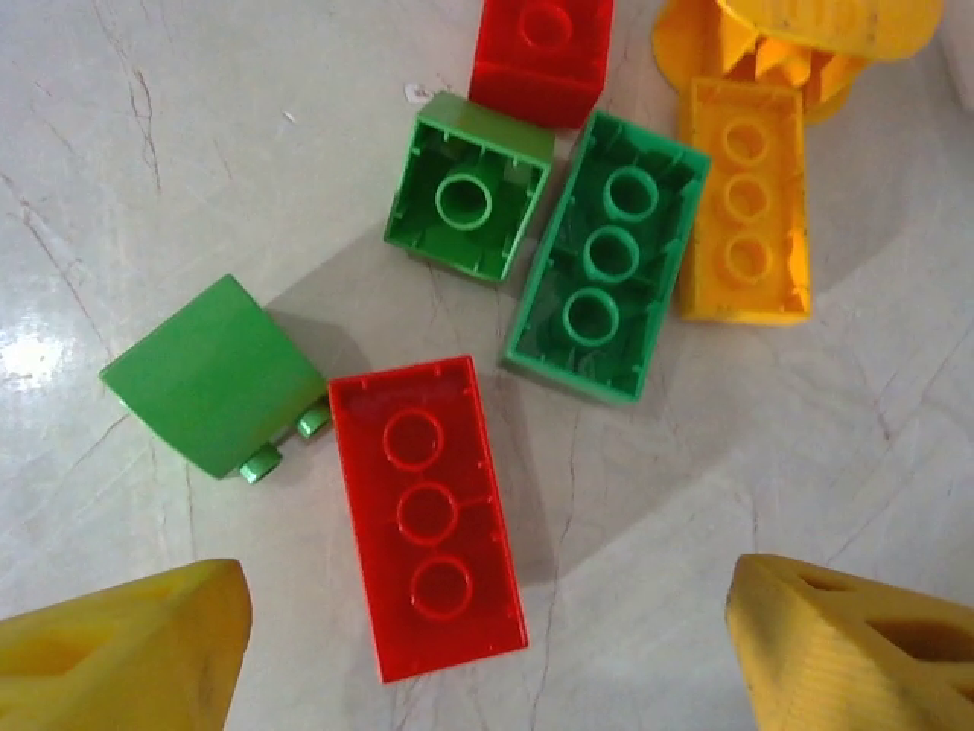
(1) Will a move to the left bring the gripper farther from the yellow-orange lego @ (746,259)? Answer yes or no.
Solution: yes
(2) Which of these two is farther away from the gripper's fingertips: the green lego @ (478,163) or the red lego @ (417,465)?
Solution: green lego
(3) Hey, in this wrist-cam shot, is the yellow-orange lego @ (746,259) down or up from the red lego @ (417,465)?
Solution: up
